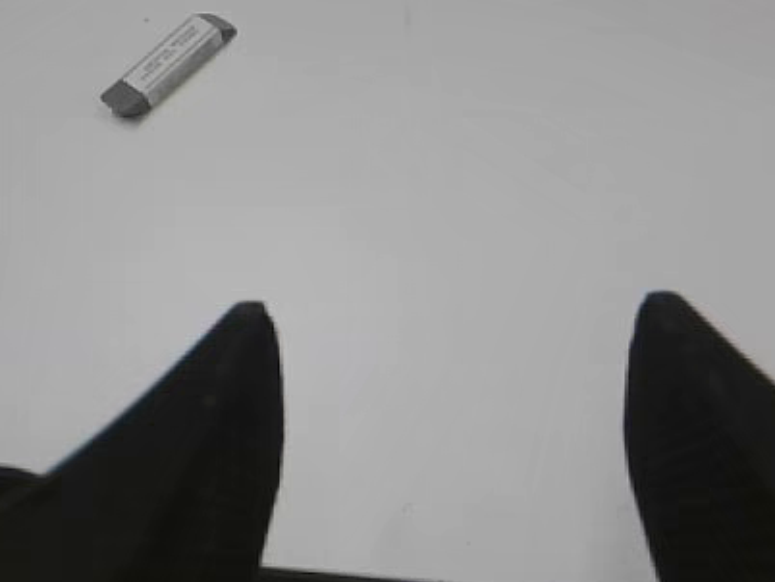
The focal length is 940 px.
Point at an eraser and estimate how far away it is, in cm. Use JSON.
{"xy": [203, 35], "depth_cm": 41.1}
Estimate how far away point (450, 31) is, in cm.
42.2
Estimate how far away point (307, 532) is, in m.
0.315
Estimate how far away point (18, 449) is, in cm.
33.0
